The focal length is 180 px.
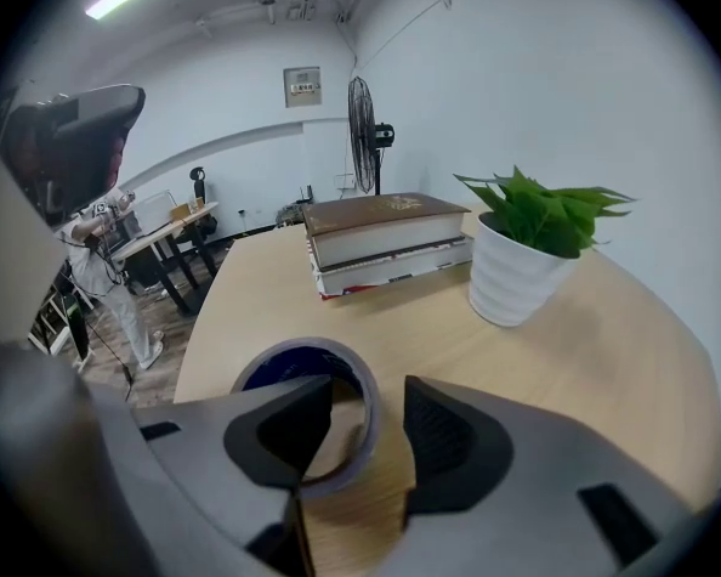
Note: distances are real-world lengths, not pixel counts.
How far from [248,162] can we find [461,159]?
8.116 feet

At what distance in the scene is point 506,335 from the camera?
0.549ft

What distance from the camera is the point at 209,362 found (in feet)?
0.549

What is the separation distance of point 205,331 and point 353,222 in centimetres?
24.2

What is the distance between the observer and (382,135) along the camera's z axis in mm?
952

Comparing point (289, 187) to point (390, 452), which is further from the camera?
point (289, 187)

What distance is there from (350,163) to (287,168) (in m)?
0.864

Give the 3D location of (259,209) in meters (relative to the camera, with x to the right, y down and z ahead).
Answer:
(-1.449, -1.124, 2.322)

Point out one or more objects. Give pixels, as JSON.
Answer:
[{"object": "tape roll", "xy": [301, 345]}]

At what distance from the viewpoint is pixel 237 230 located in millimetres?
2377

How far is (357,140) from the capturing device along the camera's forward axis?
104.2 cm

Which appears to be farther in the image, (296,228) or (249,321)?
(296,228)

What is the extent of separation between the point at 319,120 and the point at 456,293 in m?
2.751

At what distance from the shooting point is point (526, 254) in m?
0.122

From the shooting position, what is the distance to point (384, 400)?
13.6cm

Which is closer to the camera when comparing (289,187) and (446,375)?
(446,375)

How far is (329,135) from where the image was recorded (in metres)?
1.982

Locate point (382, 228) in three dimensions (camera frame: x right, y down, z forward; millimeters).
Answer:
(28, -74, 220)
